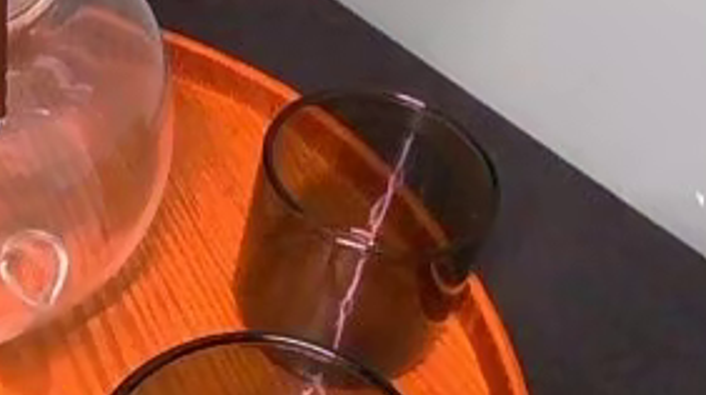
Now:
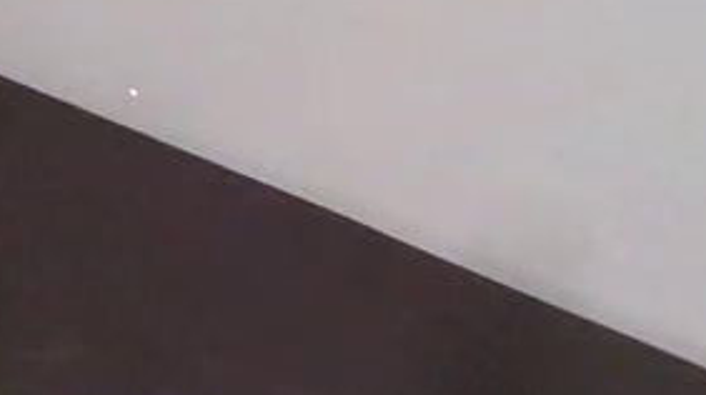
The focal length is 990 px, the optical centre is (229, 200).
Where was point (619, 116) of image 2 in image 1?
out of view
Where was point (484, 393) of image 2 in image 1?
out of view
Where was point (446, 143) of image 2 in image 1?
out of view
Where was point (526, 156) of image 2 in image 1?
out of view
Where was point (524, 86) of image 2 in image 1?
out of view
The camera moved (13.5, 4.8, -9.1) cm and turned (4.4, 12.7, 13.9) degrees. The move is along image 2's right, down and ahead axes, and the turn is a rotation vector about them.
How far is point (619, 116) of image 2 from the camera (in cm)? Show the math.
Same point in image 1: out of view, so can't triangulate
Depth by eye ≈ 36.0 cm
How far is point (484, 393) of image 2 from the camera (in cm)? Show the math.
Same point in image 1: out of view, so can't triangulate
Depth by eye ≈ 35.9 cm
